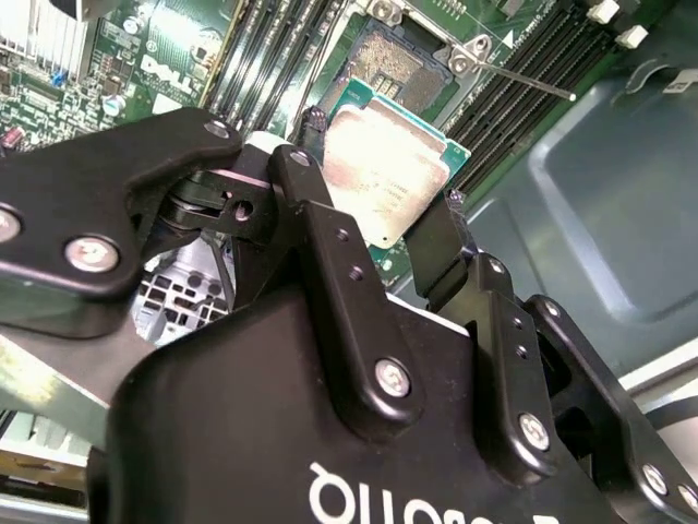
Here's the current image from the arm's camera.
Q1. Compared with the surface at [582, 105], is the surface at [458, 299] farther from the camera?
A. No
B. Yes
A1. A

Q2. What depth does the camera see the surface at [37, 486] at?
A. 685 cm
B. 202 cm
C. 1261 cm
D. 372 cm
A2. B

Q3. I'm trying to figure out if the surface at [457, 265] or the surface at [135, 203] is closer to the camera. Which?
A. the surface at [135, 203]
B. the surface at [457, 265]
A3. A

Q4. What's the camera's distance to the surface at [163, 25]?
A. 33 cm
B. 21 cm
A4. B

Q5. How far from the camera would you say the surface at [263, 107] is?
A. 44 cm
B. 23 cm
C. 82 cm
D. 12 cm
A5. B

